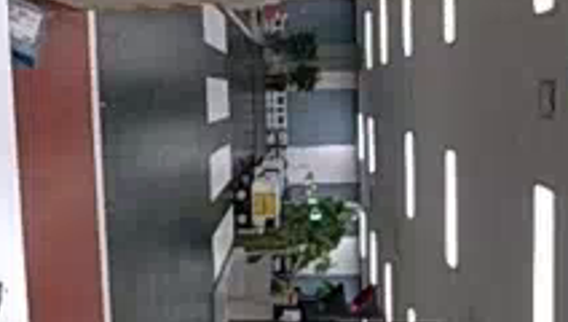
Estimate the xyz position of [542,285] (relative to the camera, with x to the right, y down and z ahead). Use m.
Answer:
(1.745, 0.843, 4.142)

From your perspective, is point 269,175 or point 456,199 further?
point 269,175

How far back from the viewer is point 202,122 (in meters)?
6.292

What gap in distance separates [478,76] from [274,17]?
718.9cm

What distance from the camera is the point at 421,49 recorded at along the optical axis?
786.8cm

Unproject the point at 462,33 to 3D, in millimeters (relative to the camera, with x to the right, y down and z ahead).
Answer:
(1775, -1285, 5937)

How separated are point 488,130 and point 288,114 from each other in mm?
7099

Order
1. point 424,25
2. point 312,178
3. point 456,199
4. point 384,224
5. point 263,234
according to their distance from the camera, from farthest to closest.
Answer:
point 312,178, point 384,224, point 263,234, point 424,25, point 456,199

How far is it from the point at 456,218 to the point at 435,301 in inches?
64.99

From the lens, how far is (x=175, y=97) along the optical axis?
5.016 metres

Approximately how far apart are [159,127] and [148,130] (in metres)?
0.300

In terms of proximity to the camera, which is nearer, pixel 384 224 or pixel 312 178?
pixel 384 224

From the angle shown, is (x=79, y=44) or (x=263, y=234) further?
(x=263, y=234)

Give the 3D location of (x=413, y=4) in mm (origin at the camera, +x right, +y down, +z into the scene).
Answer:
(1795, -2193, 8172)

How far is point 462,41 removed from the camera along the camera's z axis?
595.1 centimetres

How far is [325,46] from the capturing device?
469.65 inches

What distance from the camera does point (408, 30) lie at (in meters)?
8.618

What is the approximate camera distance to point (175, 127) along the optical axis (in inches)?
196.52

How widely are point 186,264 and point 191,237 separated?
1.207 ft

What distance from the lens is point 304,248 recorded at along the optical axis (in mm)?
9225

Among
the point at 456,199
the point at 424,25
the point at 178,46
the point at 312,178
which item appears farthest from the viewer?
the point at 312,178

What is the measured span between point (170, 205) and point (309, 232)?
4.912 metres

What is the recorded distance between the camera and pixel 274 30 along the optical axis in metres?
12.037
